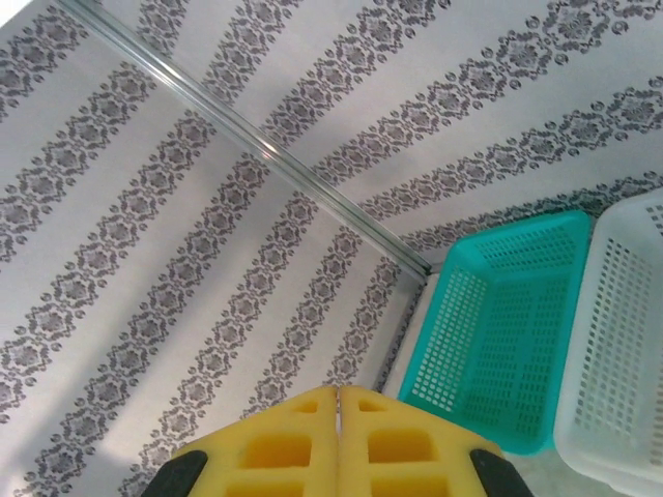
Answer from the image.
1. Who's farther from the camera here, pixel [382, 32] or pixel [223, 398]?
pixel [223, 398]
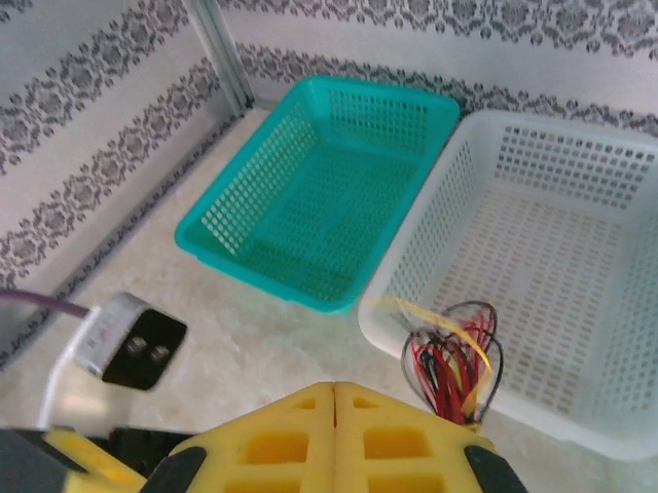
2. Who's farther from the camera here, pixel [173, 302] or pixel [548, 386]?
pixel [173, 302]
